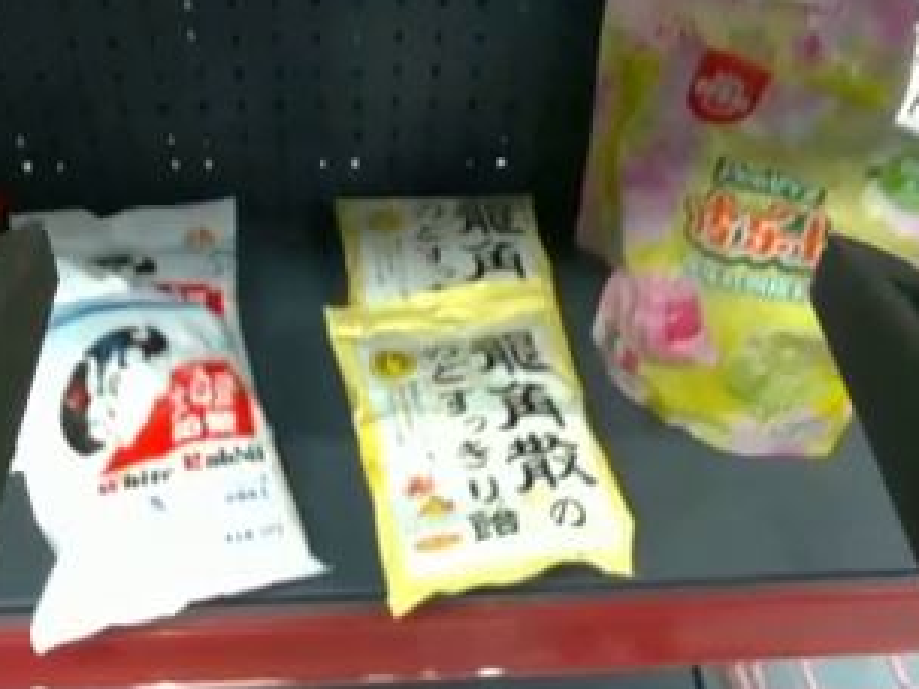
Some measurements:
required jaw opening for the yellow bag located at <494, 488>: 11 centimeters
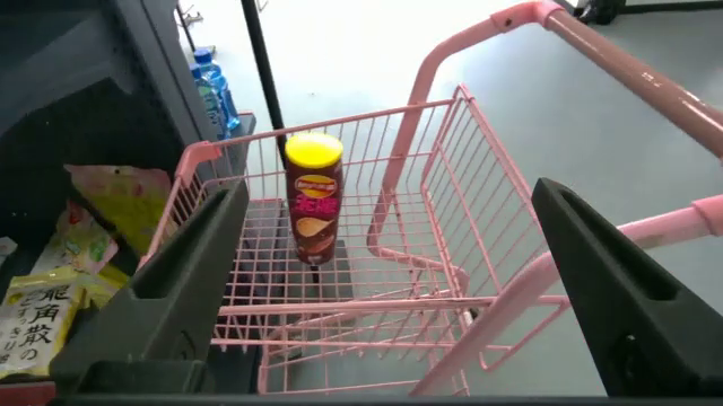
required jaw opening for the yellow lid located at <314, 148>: 6 centimeters
